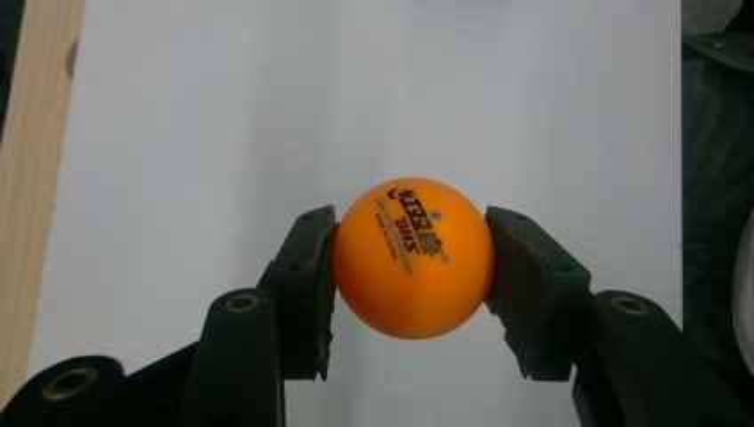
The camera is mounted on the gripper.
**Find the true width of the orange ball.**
3.3 cm.

